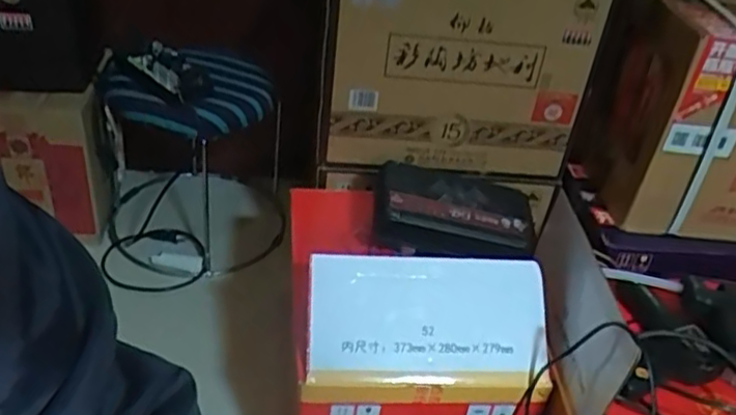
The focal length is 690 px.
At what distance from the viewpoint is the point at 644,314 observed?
87.3 centimetres

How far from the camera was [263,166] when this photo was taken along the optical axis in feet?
4.445

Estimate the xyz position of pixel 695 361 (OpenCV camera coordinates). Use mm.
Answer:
(375, 176, 785)

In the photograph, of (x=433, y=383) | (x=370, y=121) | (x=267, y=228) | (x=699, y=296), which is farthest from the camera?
(x=267, y=228)

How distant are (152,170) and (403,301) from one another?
2.669 feet

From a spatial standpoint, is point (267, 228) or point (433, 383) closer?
point (433, 383)

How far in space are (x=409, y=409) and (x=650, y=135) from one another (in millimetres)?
457

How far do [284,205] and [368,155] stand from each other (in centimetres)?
41.8

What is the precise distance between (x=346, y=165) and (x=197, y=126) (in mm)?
254

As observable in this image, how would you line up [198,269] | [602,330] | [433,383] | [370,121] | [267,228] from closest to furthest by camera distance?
[602,330], [433,383], [370,121], [198,269], [267,228]

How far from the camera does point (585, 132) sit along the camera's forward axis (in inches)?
38.66

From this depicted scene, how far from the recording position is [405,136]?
0.969 m

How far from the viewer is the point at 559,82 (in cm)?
95.3

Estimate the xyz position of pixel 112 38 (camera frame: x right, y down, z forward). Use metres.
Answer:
(-0.463, -0.305, 1.241)

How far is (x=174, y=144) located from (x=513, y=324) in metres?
0.891

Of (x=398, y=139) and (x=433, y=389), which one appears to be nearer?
(x=433, y=389)

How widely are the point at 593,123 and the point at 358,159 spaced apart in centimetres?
33.5

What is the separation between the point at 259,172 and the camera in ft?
4.486

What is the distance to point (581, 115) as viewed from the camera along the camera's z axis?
977 millimetres

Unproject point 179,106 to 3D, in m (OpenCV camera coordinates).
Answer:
(-0.291, -0.156, 1.060)

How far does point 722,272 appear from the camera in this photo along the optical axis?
94.2 centimetres

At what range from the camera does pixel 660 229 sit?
93.1cm

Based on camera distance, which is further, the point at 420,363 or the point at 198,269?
the point at 198,269
